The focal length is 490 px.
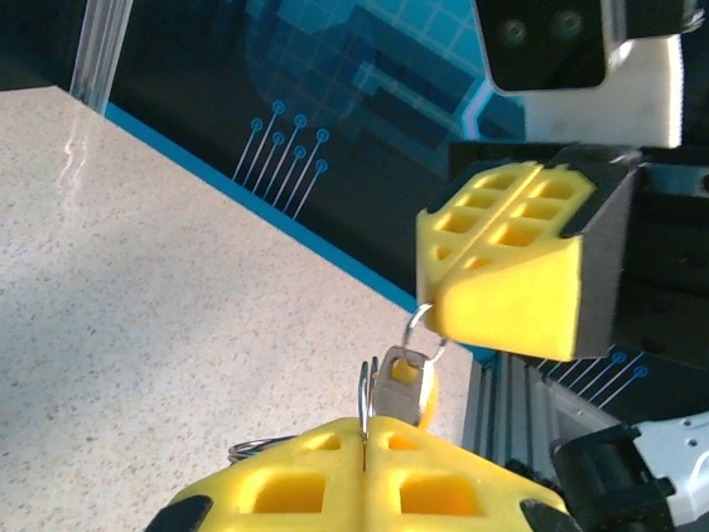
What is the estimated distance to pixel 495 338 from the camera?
12.5 centimetres

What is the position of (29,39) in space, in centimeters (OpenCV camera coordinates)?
(-41.1, -28.7, 61.7)

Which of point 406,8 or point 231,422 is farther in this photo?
point 406,8

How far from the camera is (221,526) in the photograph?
0.058 metres

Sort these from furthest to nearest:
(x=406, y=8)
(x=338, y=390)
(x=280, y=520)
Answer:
(x=406, y=8) → (x=338, y=390) → (x=280, y=520)

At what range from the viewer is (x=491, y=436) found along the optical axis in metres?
0.562

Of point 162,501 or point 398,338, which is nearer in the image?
point 162,501

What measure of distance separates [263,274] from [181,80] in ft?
1.106

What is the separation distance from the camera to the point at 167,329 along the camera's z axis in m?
0.456

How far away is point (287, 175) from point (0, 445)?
1.618ft

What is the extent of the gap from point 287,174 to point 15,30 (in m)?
0.371

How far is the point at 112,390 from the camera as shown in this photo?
384 millimetres

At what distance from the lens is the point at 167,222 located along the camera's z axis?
579 millimetres

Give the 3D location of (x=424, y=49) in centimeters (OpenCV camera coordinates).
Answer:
(8.6, -26.7, 60.2)

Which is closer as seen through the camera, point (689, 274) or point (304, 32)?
point (689, 274)

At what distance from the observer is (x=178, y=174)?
0.673m

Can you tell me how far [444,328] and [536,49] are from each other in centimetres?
9.8

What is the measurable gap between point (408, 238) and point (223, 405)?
14.85 inches

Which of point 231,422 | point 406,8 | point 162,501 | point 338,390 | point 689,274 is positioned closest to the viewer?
point 689,274

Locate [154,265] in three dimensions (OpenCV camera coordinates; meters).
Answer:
(-0.209, -0.001, 0.513)

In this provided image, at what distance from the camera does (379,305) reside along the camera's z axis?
2.167 feet

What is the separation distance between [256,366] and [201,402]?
0.072 metres

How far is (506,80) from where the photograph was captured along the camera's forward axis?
167 millimetres
